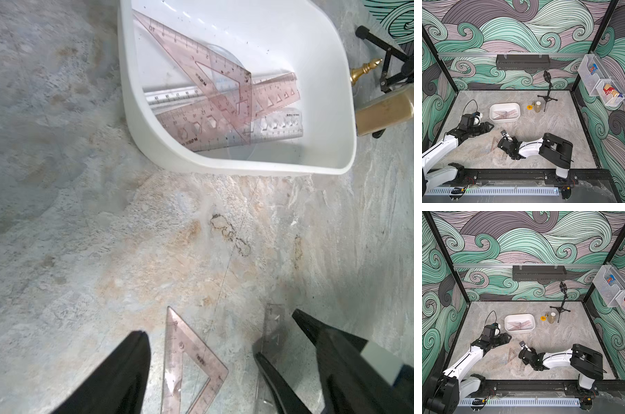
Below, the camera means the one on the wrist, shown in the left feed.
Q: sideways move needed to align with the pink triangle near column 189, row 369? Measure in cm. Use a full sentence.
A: Lining my fingers up with the pink triangle near column 189, row 369 takes a sideways move of 4 centimetres left.
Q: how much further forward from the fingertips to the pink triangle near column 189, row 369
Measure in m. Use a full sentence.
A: To be level with the pink triangle near column 189, row 369, the gripper must still advance 0.05 metres.
